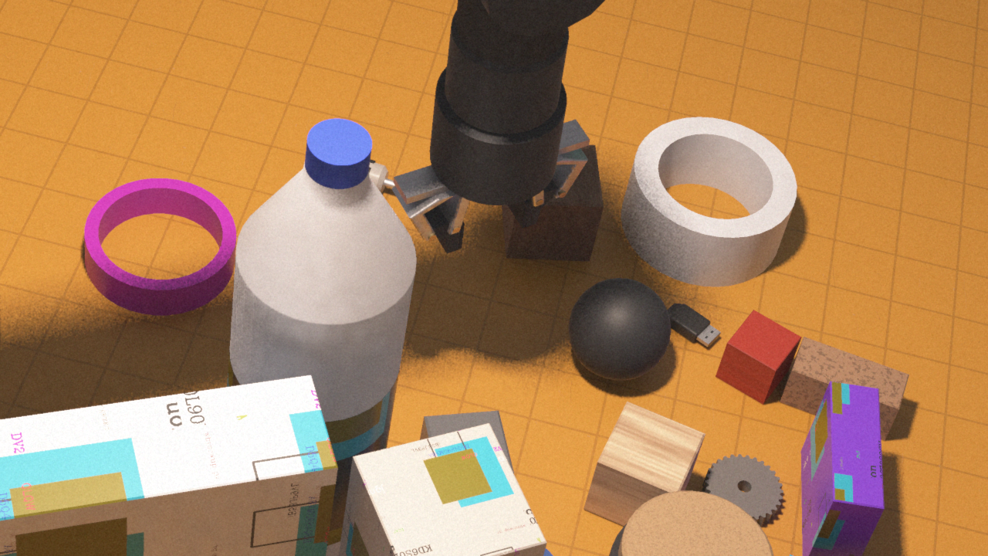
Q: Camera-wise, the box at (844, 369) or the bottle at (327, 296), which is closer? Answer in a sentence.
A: The bottle is in front.
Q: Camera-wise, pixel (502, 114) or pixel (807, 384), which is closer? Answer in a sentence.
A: Pixel (502, 114) is in front.
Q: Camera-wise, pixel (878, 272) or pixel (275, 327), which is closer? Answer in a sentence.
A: Pixel (275, 327) is in front.
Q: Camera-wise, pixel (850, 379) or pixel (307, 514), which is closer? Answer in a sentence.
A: Pixel (307, 514) is in front.
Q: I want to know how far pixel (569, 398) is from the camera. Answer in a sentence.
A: It's about 4.2 ft away.
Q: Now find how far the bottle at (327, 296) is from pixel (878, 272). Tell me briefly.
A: Around 1.7 ft.
